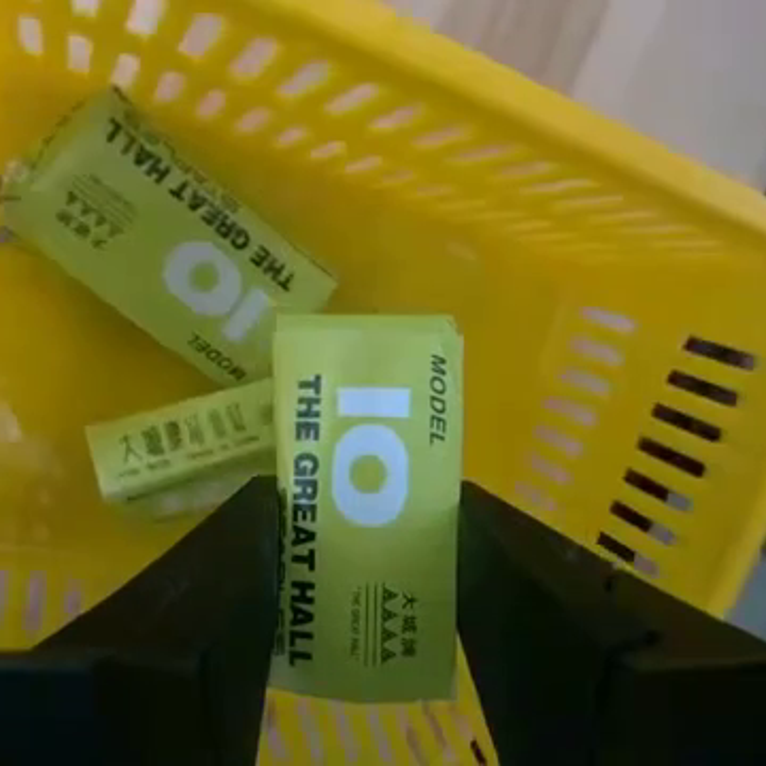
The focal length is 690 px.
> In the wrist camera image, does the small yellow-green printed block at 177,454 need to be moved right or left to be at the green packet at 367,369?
right
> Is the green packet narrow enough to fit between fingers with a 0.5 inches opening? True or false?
False
